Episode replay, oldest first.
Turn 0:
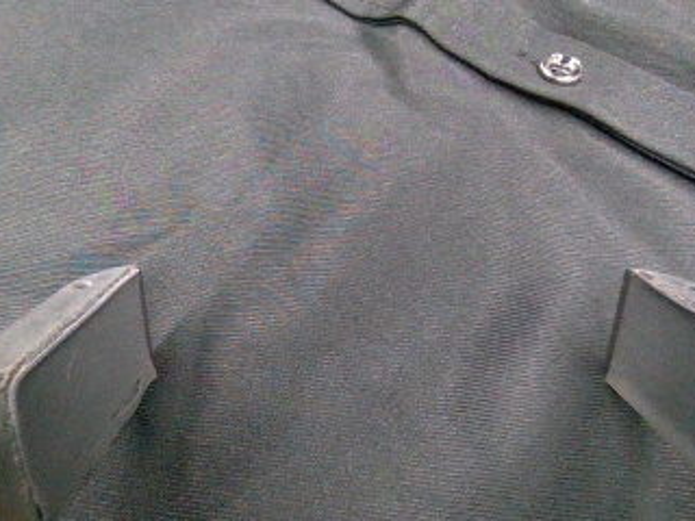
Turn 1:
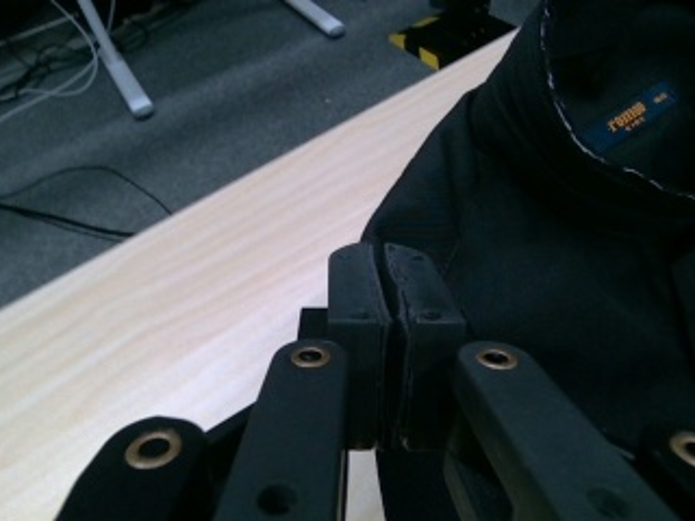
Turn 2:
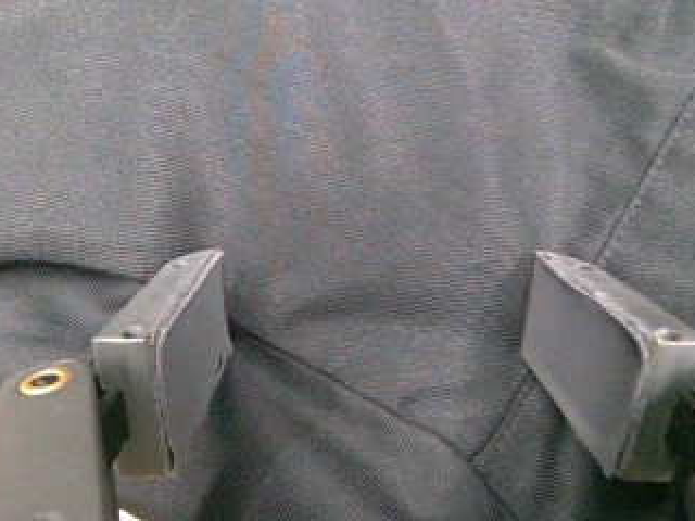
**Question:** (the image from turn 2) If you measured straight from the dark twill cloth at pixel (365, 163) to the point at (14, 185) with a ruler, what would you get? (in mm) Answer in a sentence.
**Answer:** Between the dark twill cloth at pixel (365, 163) and the point at (14, 185), the distance is 106 mm.

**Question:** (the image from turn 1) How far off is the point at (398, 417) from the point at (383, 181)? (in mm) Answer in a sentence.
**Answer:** The real-world distance between the point at (383, 181) and the point at (398, 417) is approximately 303 mm.

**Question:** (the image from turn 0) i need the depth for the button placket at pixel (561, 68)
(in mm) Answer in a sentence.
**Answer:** The distance between the lens and the button placket at pixel (561, 68) is 129 mm.

